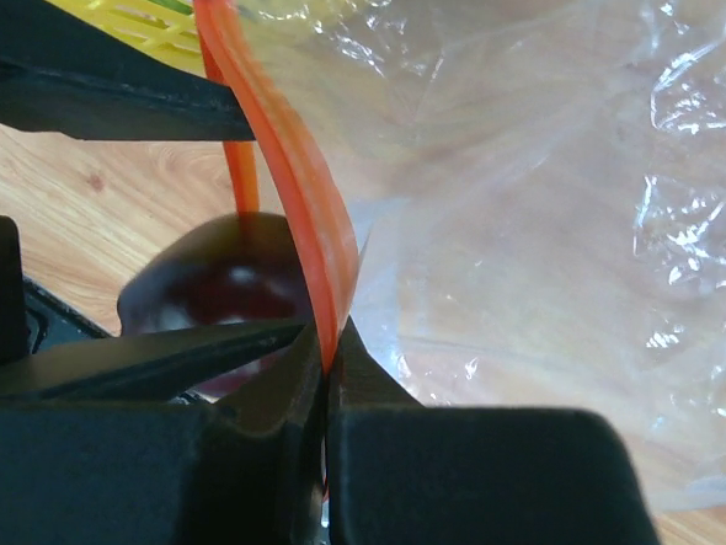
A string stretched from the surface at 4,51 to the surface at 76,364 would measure 6.1 centimeters.
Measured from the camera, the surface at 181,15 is 22.3 centimeters away.
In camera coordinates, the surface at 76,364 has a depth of 9.8 centimeters.
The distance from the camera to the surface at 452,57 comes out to 31.7 centimeters.
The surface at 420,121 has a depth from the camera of 32.9 centimeters.
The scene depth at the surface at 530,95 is 30.9 centimeters.
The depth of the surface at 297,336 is 13.0 centimeters.
